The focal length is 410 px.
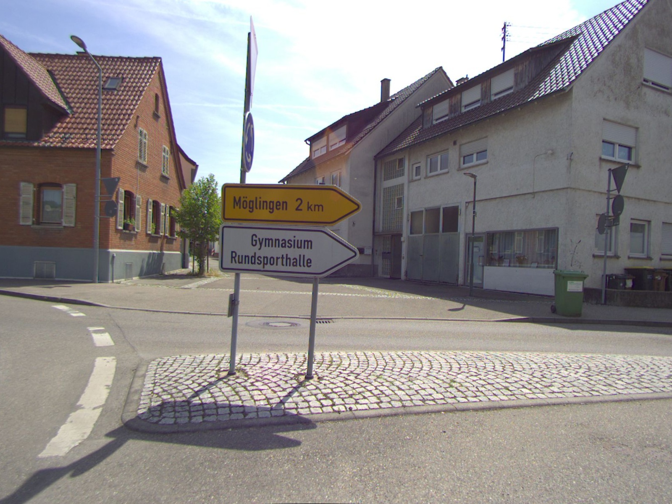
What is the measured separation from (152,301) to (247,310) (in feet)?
8.13

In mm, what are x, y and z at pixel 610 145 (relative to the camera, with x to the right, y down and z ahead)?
(9824, -3656, 15358)

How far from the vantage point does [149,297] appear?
1017cm

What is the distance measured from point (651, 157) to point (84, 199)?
20510 millimetres

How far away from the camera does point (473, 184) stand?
1658 cm

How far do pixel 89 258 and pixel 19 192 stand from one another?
3429 mm

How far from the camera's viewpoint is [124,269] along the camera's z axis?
16.4m

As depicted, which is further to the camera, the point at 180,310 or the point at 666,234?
the point at 666,234

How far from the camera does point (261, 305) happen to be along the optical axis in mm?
9735

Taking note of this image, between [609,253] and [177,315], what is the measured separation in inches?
562

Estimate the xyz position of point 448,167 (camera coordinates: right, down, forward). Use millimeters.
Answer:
(4761, -3448, 17883)

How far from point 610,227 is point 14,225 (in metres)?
21.2

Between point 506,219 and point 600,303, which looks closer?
point 600,303

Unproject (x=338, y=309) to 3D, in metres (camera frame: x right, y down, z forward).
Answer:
(0.04, 1.32, 9.84)

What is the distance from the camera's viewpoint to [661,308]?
1110cm

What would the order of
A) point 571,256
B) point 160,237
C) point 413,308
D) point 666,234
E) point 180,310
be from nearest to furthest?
point 180,310
point 413,308
point 571,256
point 666,234
point 160,237

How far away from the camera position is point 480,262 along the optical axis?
1618 cm

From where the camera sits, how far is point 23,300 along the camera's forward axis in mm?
8976

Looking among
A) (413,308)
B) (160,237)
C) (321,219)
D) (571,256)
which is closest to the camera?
(321,219)

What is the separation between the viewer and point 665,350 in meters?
6.69

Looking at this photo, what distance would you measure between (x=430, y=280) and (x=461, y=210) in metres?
3.14

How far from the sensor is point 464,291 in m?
13.5

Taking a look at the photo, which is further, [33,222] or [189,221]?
[189,221]
